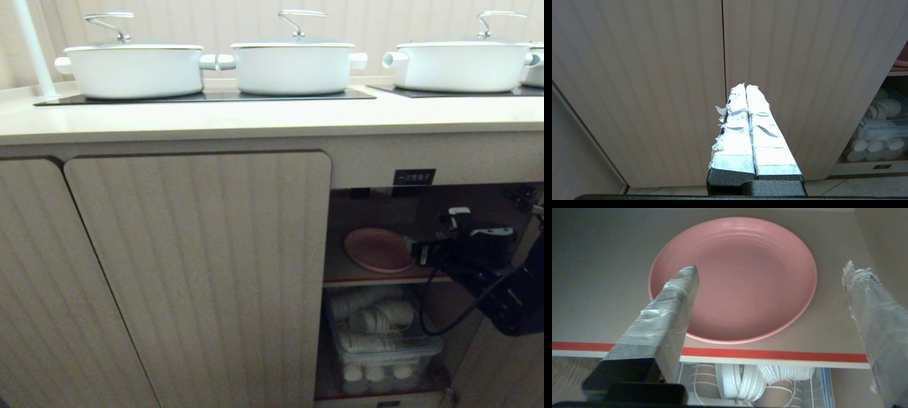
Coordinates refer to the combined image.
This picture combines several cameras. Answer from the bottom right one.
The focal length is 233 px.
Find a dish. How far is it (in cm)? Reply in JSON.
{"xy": [734, 275], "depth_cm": 31.7}
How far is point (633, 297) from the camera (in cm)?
30.6
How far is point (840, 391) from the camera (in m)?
0.419
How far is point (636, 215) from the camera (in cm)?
39.9
